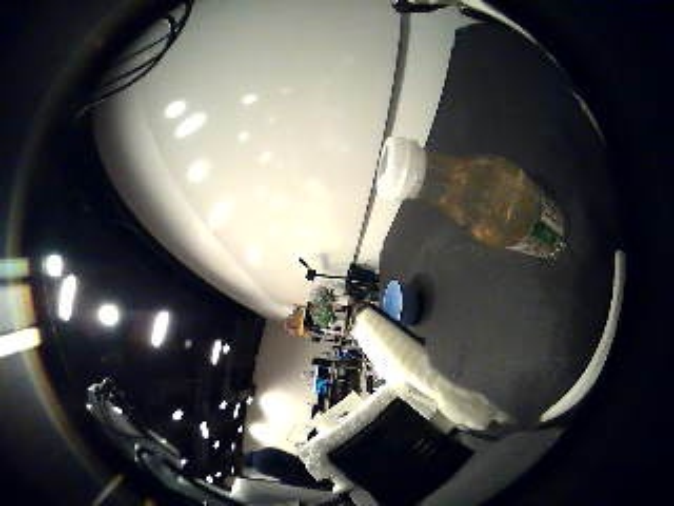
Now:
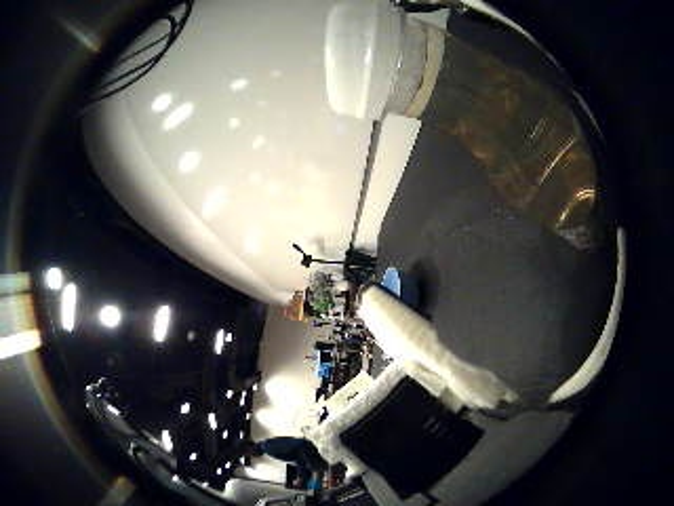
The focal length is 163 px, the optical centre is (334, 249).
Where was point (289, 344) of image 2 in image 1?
[286, 359]
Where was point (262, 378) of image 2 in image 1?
[256, 392]
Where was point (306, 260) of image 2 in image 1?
[310, 274]
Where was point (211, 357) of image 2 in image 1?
[207, 367]
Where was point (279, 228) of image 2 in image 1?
[282, 243]
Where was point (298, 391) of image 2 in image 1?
[293, 406]
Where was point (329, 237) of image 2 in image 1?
[333, 252]
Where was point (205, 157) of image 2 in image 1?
[215, 166]
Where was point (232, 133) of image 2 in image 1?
[242, 146]
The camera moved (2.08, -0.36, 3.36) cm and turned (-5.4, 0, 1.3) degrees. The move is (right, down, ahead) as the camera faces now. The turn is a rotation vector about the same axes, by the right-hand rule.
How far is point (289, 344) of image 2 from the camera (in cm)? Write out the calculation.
Same point in image 1: (286, 359)
Lens distortion: too large to triangulate
Estimated depth ~ 593.6 cm
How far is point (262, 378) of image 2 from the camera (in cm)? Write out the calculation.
Same point in image 1: (256, 392)
Lens distortion: too large to triangulate
Estimated depth ~ 535.5 cm
